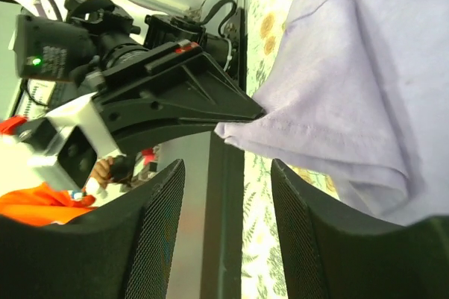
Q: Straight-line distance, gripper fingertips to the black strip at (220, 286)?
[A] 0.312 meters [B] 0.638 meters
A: [A] 0.312 meters
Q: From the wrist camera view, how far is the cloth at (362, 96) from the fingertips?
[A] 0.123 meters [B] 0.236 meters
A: [A] 0.123 meters
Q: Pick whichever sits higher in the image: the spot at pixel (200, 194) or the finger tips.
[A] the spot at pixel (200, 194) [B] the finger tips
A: [B] the finger tips
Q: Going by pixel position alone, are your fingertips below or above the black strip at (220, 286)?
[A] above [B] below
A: [A] above
